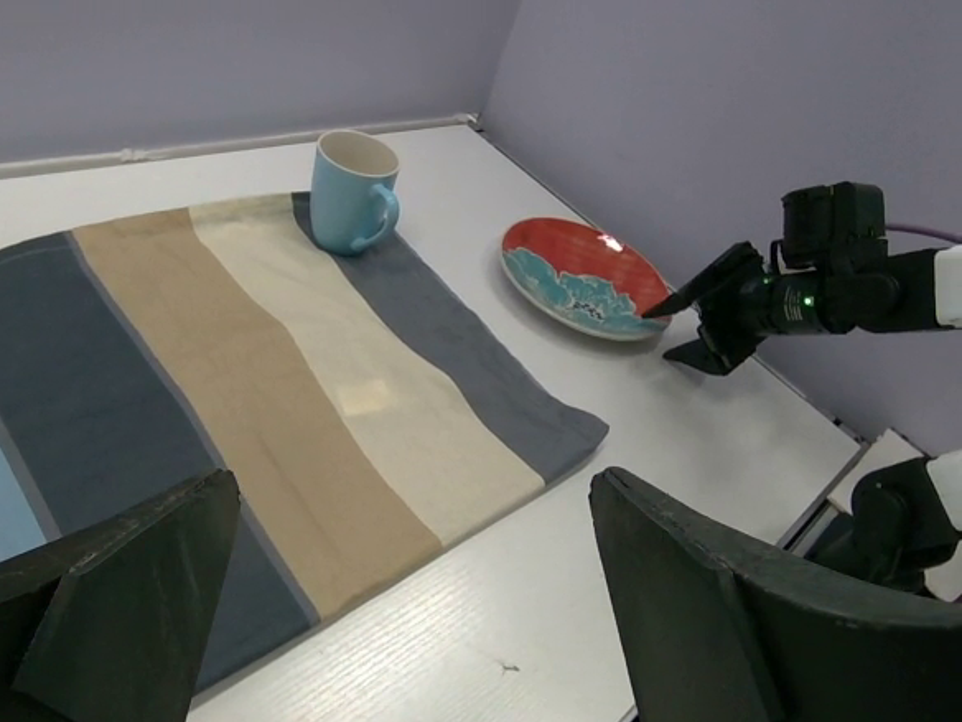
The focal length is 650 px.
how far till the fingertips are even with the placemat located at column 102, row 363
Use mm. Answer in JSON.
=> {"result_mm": 247}
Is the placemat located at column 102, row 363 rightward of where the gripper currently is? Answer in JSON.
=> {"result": false}
